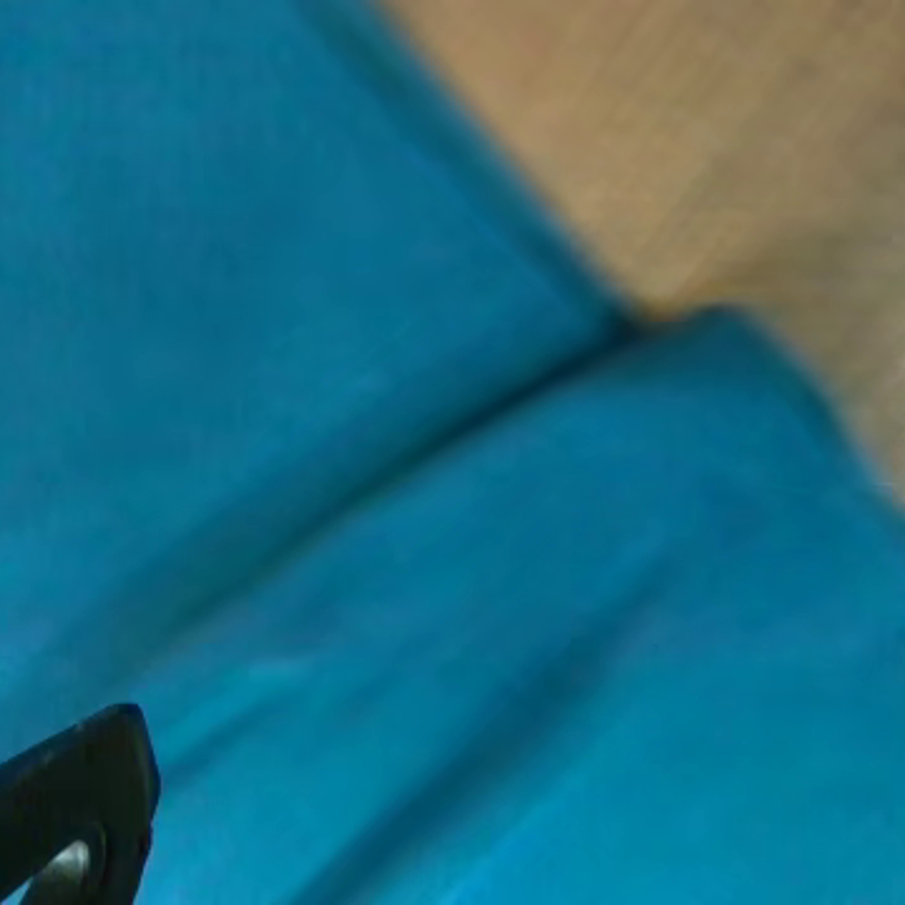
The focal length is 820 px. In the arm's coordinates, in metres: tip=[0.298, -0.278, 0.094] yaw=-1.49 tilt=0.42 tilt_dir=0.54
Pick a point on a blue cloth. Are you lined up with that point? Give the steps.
Blue cloth: pixel (250, 456)
Where the gripper would land: (647, 572)
Gap right in the image ≈ -0.105 m
Gap up in the image ≈ 0.026 m
Image right, in the arm's axes = (cos(yaw), sin(yaw)) = (cos(-1.49), sin(-1.49)) = (0.081, -0.997)
Image up, in the arm's axes = (-sin(yaw), cos(yaw)) = (0.997, 0.081)
Move = gap right × image right + gap up × image up = -0.105 × (0.081, -0.997) + 0.026 × (0.997, 0.081) = (0.017, 0.107) m
Goal = tip + move = (0.298, -0.278) + (0.017, 0.107) = (0.315, -0.171) m
Distance to move = √(0.017² + 0.107²) = 0.108 m
Lined up (within 0.02 m)? 0.108 ≥ 0.02, so no
